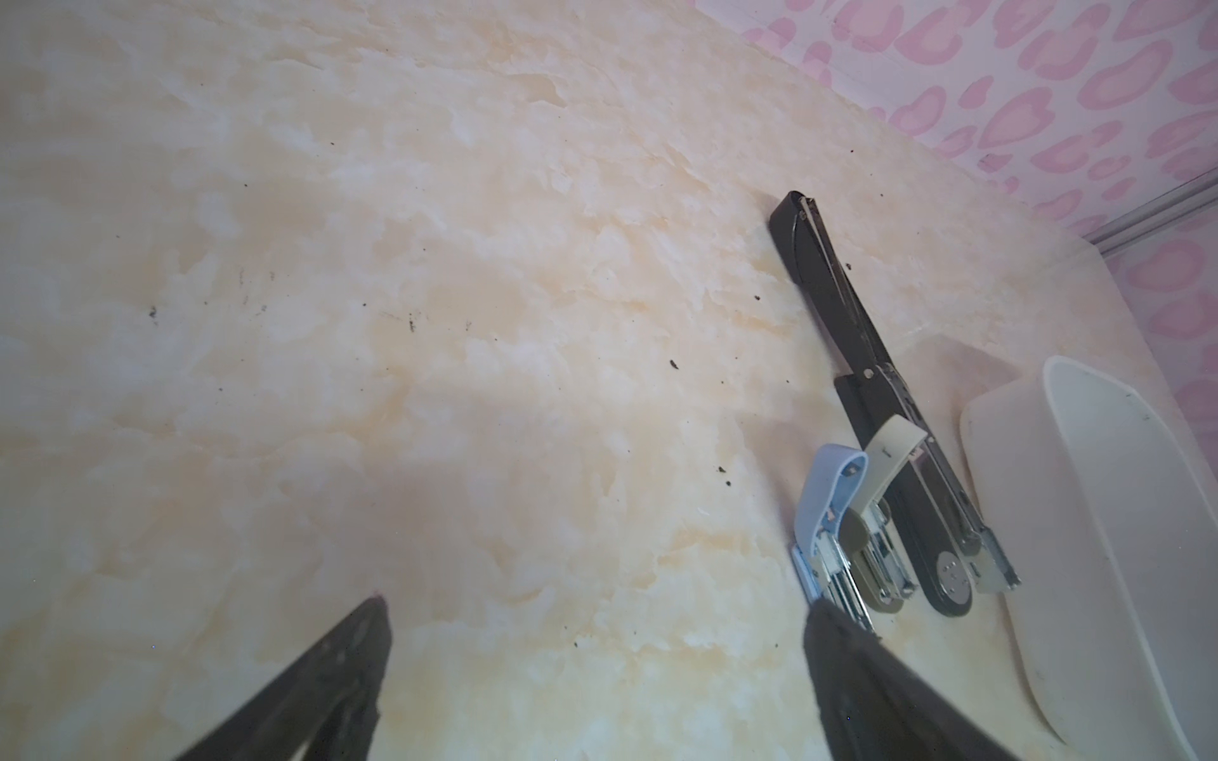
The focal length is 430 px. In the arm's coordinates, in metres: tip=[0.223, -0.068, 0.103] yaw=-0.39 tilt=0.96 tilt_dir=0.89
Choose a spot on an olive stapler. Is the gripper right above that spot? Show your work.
Olive stapler: pixel (884, 461)
Where the gripper would land: (500, 612)
Error right in the image ≈ 0.177 m
Error up in the image ≈ 0.061 m
Image right, in the arm's axes = (cos(yaw), sin(yaw)) = (cos(-0.39), sin(-0.39)) = (0.925, -0.380)
Image up, in the arm's axes = (-sin(yaw), cos(yaw)) = (0.380, 0.925)
Move = error right · image right + error up · image up = 0.177 · (0.925, -0.380) + 0.061 · (0.380, 0.925) = (0.187, -0.011) m
Goal = tip + move = (0.223, -0.068) + (0.187, -0.011) = (0.410, -0.079) m
Length of the move = √(0.187² + (-0.011)²) = 0.187 m
Lined up (within 0.02 m)? 0.187 ≥ 0.02, so no
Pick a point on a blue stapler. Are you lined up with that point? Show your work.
Blue stapler: pixel (823, 501)
Where the gripper would land: (500, 612)
Error right in the image ≈ 0.150 m
Error up in the image ≈ 0.043 m
Image right, in the arm's axes = (cos(yaw), sin(yaw)) = (cos(-0.39), sin(-0.39)) = (0.925, -0.380)
Image up, in the arm's axes = (-sin(yaw), cos(yaw)) = (0.380, 0.925)
Move = error right · image right + error up · image up = 0.150 · (0.925, -0.380) + 0.043 · (0.380, 0.925) = (0.155, -0.017) m
Goal = tip + move = (0.223, -0.068) + (0.155, -0.017) = (0.378, -0.085) m
Length of the move = √(0.155² + (-0.017)²) = 0.156 m
Lined up (within 0.02 m)? 0.156 ≥ 0.02, so no
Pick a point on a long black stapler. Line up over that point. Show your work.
Long black stapler: pixel (851, 316)
Where the gripper would land: (500, 612)
Error right in the image ≈ 0.225 m
Error up in the image ≈ 0.168 m
Image right, in the arm's axes = (cos(yaw), sin(yaw)) = (cos(-0.39), sin(-0.39)) = (0.925, -0.380)
Image up, in the arm's axes = (-sin(yaw), cos(yaw)) = (0.380, 0.925)
Move = error right · image right + error up · image up = 0.225 · (0.925, -0.380) + 0.168 · (0.380, 0.925) = (0.272, 0.070) m
Goal = tip + move = (0.223, -0.068) + (0.272, 0.070) = (0.495, 0.002) m
Length of the move = √(0.272² + 0.070²) = 0.281 m
Lined up already (within 0.02 m)? 0.281 ≥ 0.02, so no
